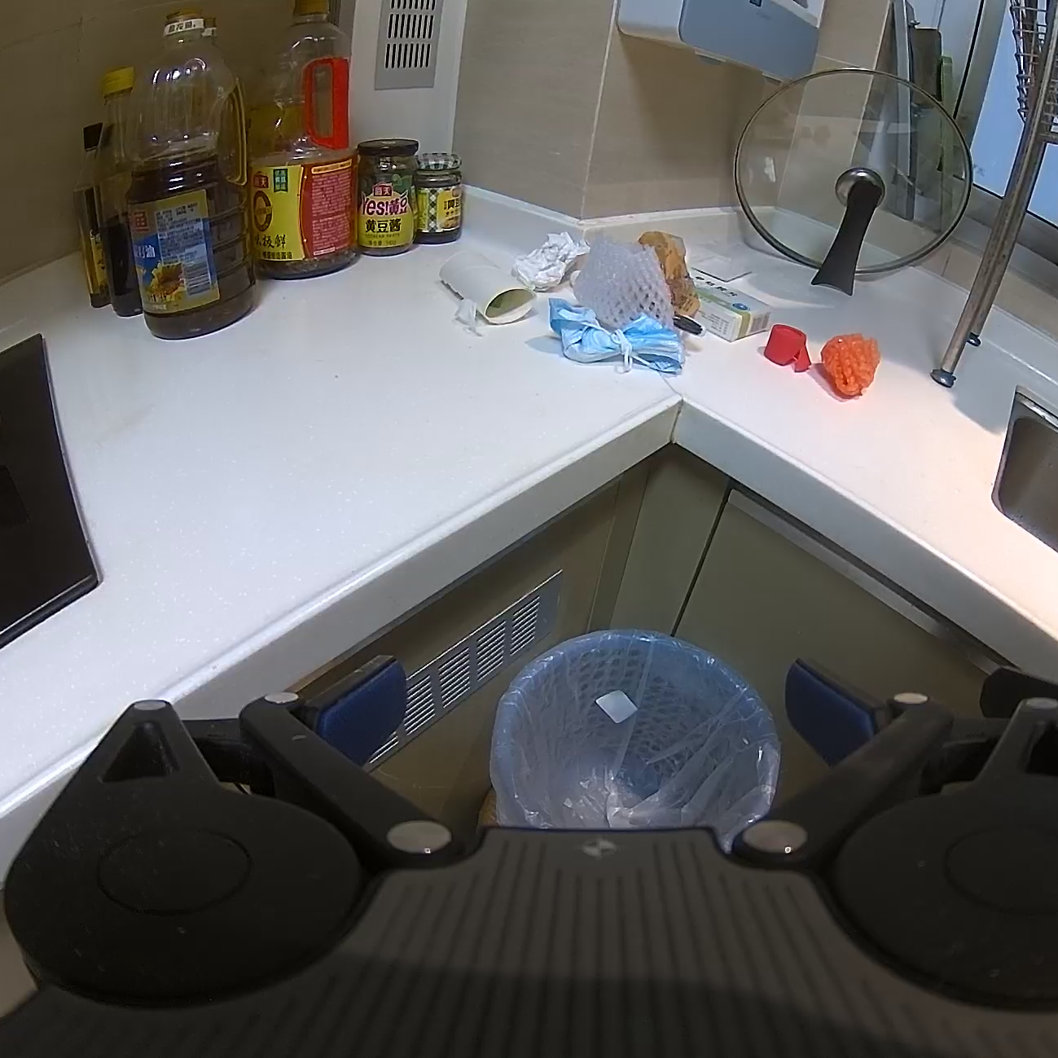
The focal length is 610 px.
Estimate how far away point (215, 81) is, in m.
0.310
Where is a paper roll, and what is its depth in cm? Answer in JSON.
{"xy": [484, 284], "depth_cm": 47.6}
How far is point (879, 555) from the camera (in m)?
0.371
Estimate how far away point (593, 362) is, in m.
0.449
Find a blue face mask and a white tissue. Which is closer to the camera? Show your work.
Blue face mask: at (647, 344), depth: about 43.7 cm
White tissue: at (542, 269), depth: about 53.0 cm
Comparison: 43.7 < 53.0
Closer to the camera: blue face mask
